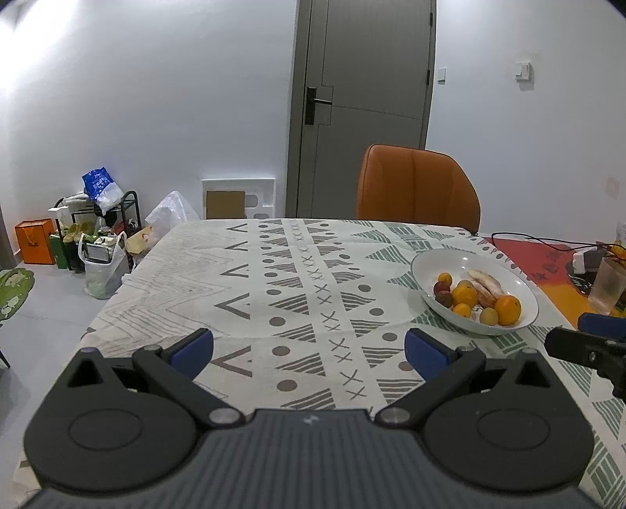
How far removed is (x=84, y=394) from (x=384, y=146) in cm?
94.3

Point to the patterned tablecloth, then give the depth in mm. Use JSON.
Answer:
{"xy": [274, 282], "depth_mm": 391}

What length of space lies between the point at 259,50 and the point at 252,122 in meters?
0.456

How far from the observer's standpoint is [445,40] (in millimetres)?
1252

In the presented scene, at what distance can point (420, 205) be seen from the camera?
910mm

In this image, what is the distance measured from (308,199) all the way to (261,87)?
75.7 centimetres

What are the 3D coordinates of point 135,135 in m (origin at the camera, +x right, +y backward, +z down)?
(-1.092, -1.458, -0.791)

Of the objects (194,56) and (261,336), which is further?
(194,56)

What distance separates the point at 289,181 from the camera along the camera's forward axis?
68.56 inches

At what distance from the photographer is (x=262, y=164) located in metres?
1.675

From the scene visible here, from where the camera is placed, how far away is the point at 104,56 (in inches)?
44.94

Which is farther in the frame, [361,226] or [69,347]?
[69,347]

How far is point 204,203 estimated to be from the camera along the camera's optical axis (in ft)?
5.513

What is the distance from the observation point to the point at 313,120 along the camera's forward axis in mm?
1585

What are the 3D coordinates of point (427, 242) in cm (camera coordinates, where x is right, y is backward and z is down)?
(23.3, -54.8, -3.8)

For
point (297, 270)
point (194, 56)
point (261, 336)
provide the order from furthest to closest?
point (194, 56) → point (297, 270) → point (261, 336)

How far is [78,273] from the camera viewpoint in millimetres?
1599

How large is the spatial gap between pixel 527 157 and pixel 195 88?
68.87 inches
